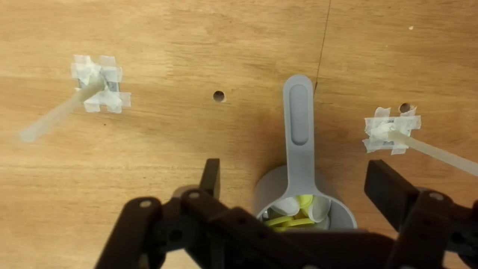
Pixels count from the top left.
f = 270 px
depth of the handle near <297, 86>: 17cm
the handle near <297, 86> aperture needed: 2cm
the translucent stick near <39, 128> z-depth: 15cm
